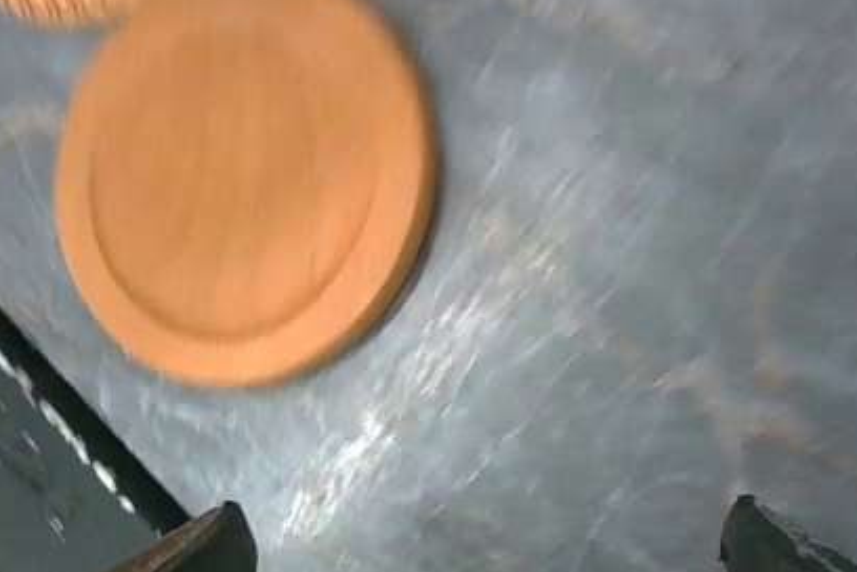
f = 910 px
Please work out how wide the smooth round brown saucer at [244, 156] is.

Looks like 8.8 cm.

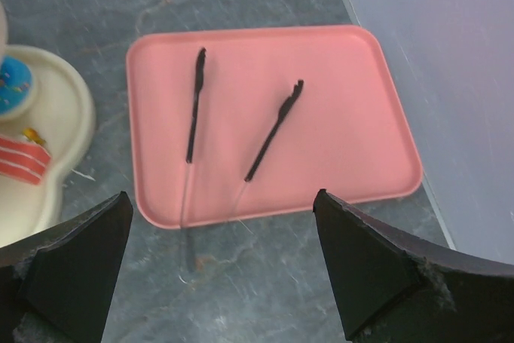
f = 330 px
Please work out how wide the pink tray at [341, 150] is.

Looks like 30.7 cm.

